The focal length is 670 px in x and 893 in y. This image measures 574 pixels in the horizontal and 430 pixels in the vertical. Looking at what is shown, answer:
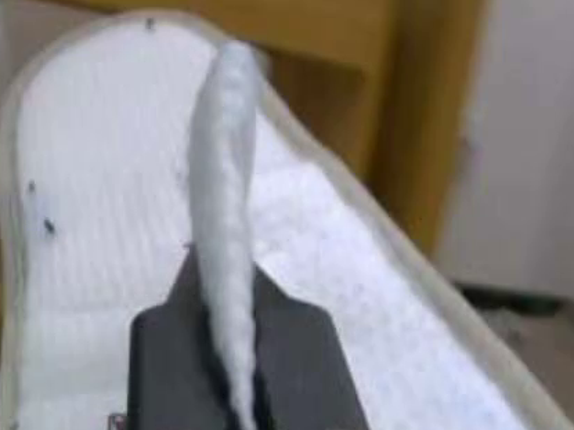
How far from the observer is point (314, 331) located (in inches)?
4.82

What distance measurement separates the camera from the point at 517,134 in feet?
5.788

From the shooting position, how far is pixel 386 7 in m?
0.867

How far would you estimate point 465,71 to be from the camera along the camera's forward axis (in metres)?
0.876

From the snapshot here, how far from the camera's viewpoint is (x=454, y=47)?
872mm

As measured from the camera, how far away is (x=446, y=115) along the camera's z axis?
887 millimetres

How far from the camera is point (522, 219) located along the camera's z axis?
181.1cm

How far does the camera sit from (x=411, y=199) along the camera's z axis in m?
0.915
